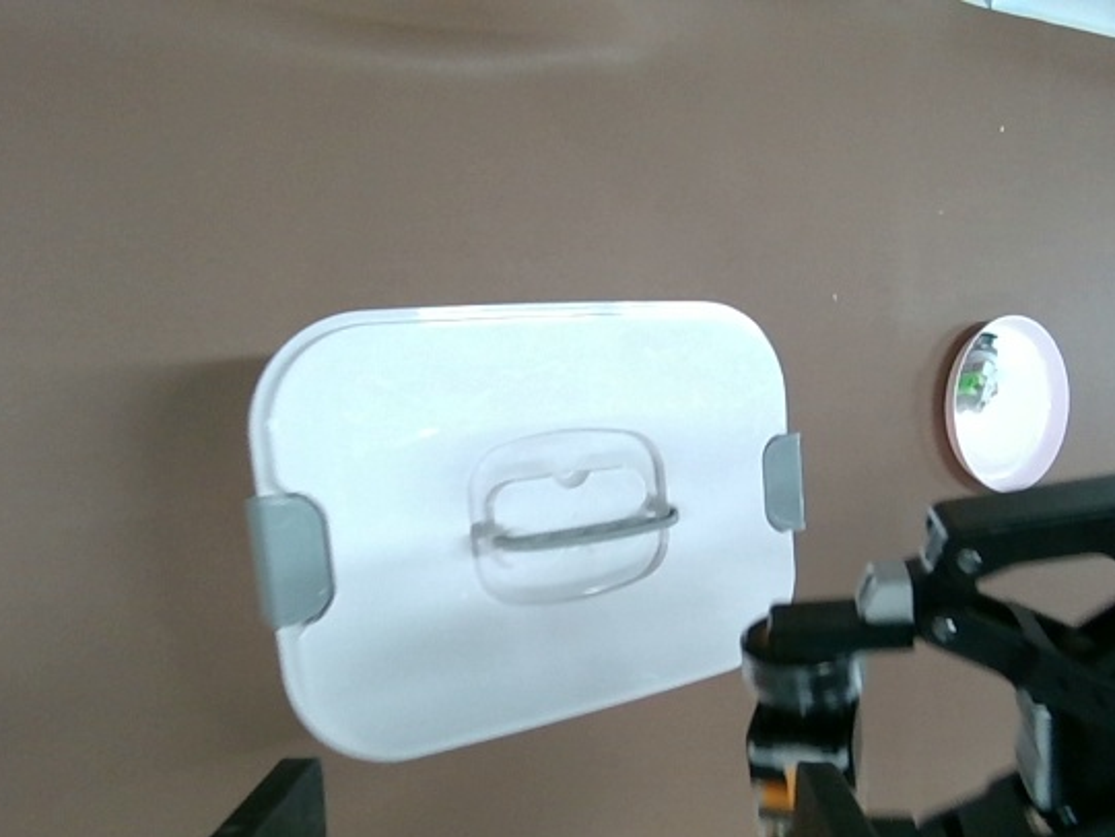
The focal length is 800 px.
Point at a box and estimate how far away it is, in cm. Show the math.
Position in the image: (417, 619)
Edge pixels: (515, 305), (536, 725)
Apparent size = sqrt((536 - 515)^2 + (725 - 305)^2) = 421 px
Real size ≈ 23.8 cm
Depth = focal length * real size / apparent size = 800 * 23.8 / 421 = 45.2 cm
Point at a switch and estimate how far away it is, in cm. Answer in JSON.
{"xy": [794, 724], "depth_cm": 21.9}
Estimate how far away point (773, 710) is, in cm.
22.0
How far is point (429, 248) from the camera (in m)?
0.562
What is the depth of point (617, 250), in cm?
62.8
